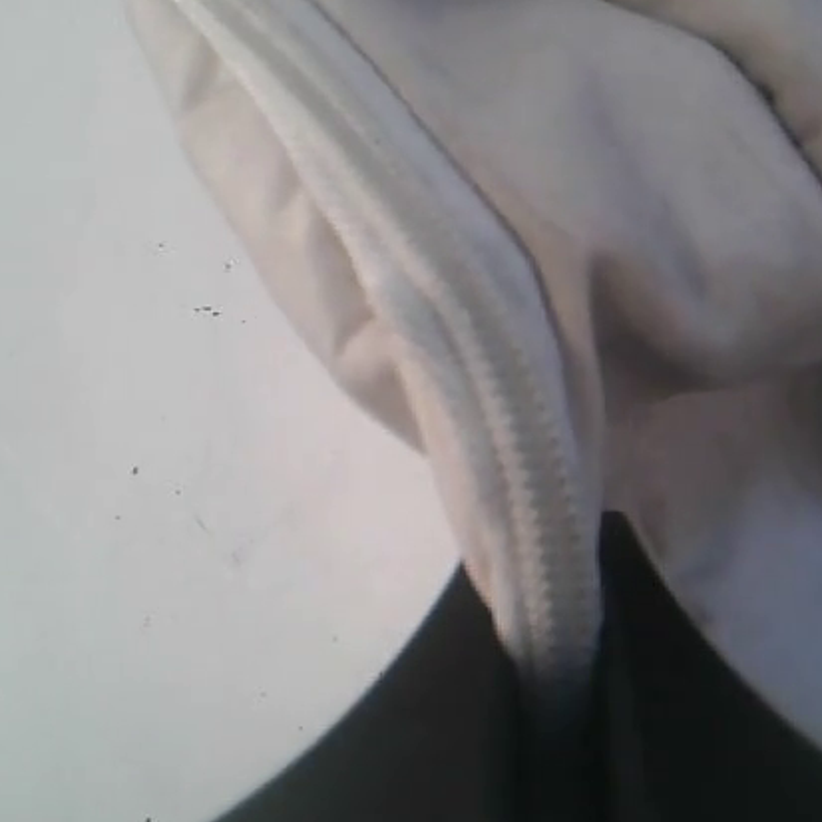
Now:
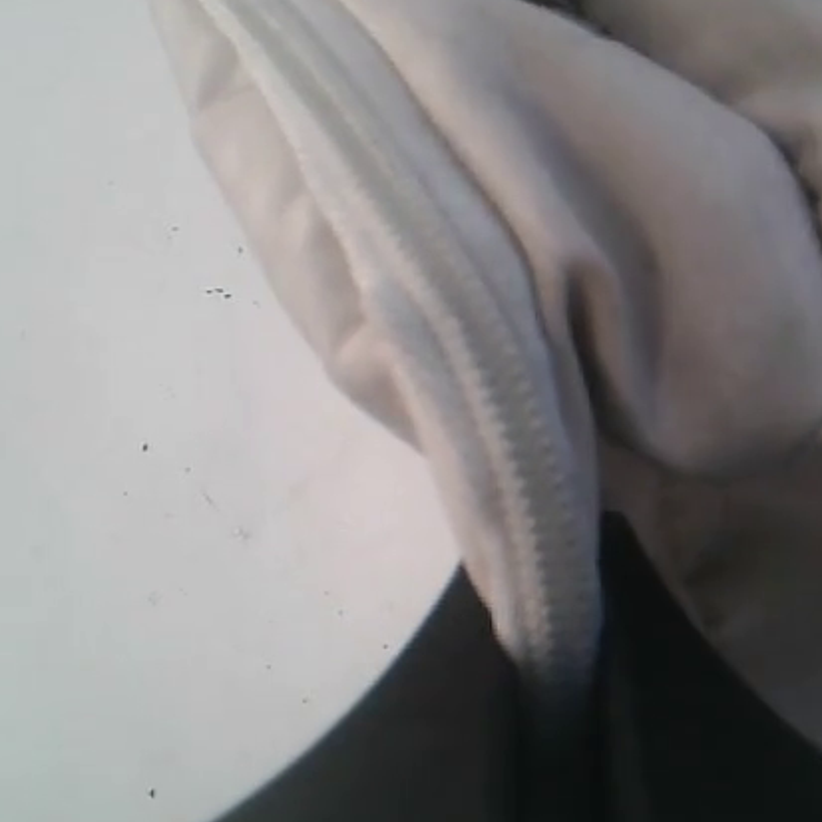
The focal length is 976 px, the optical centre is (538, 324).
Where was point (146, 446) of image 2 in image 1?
[135, 470]
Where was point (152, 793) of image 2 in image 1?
[148, 821]
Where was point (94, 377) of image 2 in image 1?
[82, 397]
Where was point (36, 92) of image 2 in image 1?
[19, 107]
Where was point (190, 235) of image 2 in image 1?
[176, 252]
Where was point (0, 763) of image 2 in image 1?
out of view
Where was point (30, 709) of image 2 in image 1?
[25, 735]
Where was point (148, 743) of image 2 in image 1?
[142, 769]
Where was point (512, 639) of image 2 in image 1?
on the gripper
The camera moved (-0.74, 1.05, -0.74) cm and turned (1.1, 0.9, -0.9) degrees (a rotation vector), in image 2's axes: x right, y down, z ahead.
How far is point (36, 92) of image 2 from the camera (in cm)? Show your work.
Match in image 1: (19, 107)
Lens distortion: small
Corrected for the turn = (19, 107) rotated by (-1.1, -0.9, 0.9) degrees = (5, 117)
Shift in x = 5 − 36 = -31 px
Pixels from centre = 5 − 538 = -533 px
Depth = (focal length × move right − pixels from centre × move ahead) / shift = (976 × (-0.74) − (-533) × (-0.74)) / (-31) = (-722.24 − 394.42) / (-31) = -1116.66 / (-31) = 36.0 cm
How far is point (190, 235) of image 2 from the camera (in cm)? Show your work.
Match in image 1: (176, 252)
Lens distortion: small
Corrected for the turn = (176, 252) rotated by (-1.1, -0.9, 0.9) degrees = (160, 265)
Shift in x = 160 − 190 = -30 px
Pixels from centre = 160 − 538 = -378 px
Depth = (focal length × move right − pixels from centre × move ahead) / shift = (976 × (-0.74) − (-378) × (-0.74)) / (-30) = (-722.24 − 279.72) / (-30) = -1001.96 / (-30) = 33.4 cm
